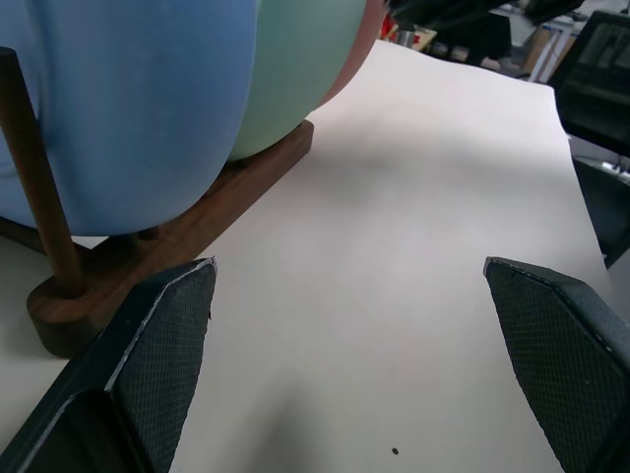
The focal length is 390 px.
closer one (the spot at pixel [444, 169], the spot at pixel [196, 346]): The spot at pixel [196, 346]
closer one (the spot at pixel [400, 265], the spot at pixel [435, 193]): The spot at pixel [400, 265]
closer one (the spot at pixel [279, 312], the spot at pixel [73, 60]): The spot at pixel [73, 60]
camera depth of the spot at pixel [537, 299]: 3.1 inches
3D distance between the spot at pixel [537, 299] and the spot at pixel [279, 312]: 4.3 inches
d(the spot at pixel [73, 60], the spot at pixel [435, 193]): 9.1 inches
